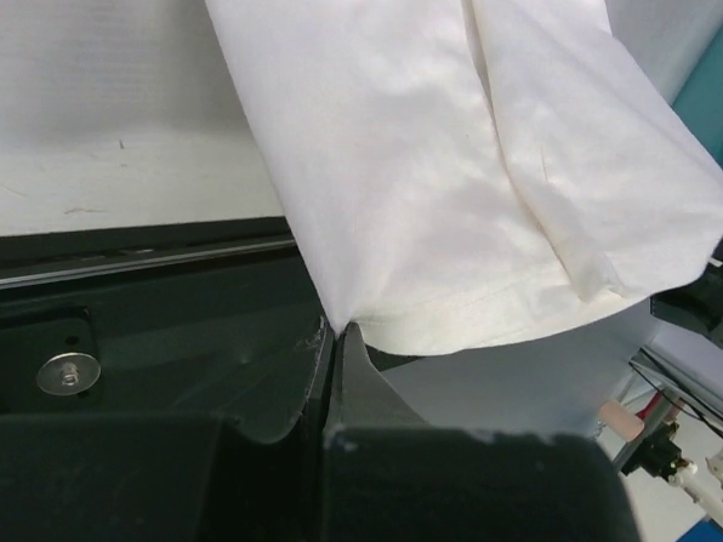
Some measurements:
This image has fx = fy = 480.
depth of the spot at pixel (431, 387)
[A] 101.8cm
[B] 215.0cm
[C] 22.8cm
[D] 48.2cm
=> [D]
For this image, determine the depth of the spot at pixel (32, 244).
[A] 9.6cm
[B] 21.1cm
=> [B]
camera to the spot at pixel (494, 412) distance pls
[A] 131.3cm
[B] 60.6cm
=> [B]
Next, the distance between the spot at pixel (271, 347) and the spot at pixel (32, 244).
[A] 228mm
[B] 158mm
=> [B]
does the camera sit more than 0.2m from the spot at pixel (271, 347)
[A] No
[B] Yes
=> [B]
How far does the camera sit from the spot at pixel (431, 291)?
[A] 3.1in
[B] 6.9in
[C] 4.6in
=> [B]
